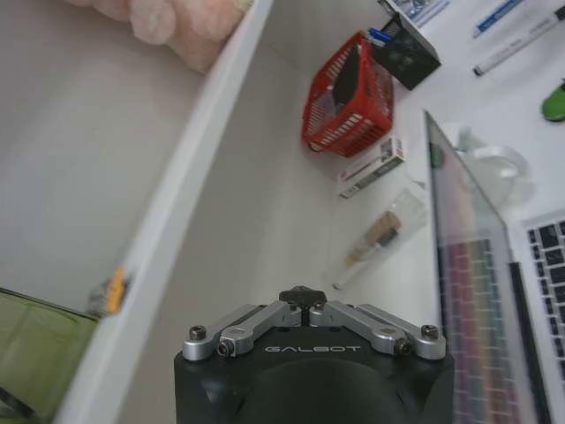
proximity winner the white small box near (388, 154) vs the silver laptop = silver laptop
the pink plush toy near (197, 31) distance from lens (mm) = 506
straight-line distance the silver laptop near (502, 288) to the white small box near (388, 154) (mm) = 355
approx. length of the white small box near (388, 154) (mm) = 150
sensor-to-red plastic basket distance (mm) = 650
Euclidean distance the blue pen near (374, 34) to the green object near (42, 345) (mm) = 698
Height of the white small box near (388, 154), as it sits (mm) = 23
